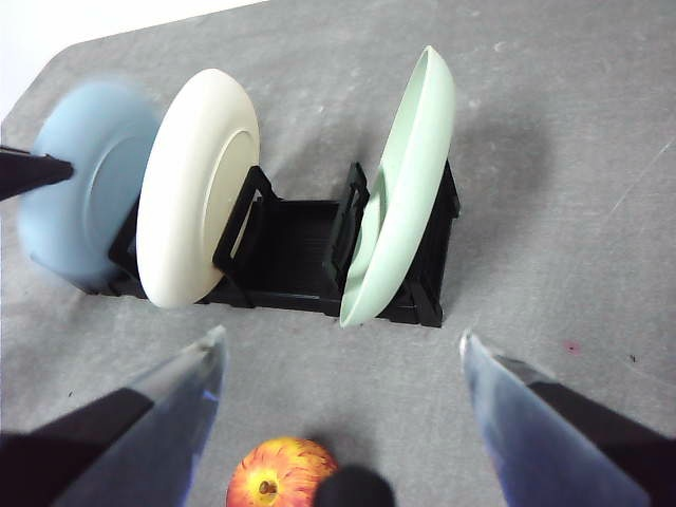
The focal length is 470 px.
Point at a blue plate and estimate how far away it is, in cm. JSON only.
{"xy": [101, 129], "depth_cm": 39.3}
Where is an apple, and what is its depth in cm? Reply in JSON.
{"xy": [280, 474], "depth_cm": 29.1}
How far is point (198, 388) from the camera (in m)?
0.11
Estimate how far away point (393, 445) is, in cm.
33.9
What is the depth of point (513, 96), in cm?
47.2
